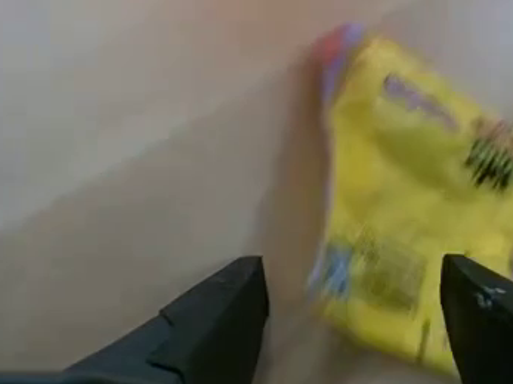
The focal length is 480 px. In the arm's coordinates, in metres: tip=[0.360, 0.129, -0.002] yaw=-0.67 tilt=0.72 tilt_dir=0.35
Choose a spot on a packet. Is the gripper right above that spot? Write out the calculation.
Packet: at (425, 234)
Going straight down, the gripper lands at: (354, 280)
Gap right in the picture ≈ 0.021 m
Gap up in the picture ≈ 0.013 m
Picture right, in the arm's axes = (cos(yaw), sin(yaw)) = (cos(-0.67), sin(-0.67)) = (0.784, -0.621)
Picture up, in the arm's axes = (-sin(yaw), cos(yaw)) = (0.621, 0.784)
Move = gap right × picture right + gap up × picture up = 0.021 × (0.784, -0.621) + 0.013 × (0.621, 0.784) = (0.025, -0.003) m
Goal = tip + move = (0.360, 0.129) + (0.025, -0.003) = (0.385, 0.126) m
Distance to move = √(0.025² + (-0.003)²) = 0.025 m
Lined up (within 0.02 m)? 0.025 ≥ 0.02, so no
